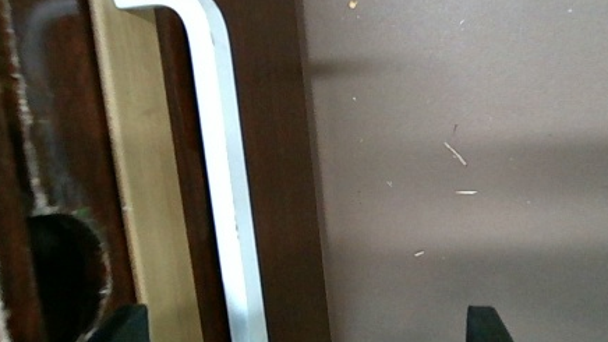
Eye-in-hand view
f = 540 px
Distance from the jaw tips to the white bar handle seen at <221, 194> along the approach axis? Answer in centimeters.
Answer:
0.8
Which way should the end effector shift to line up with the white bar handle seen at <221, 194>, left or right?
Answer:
left
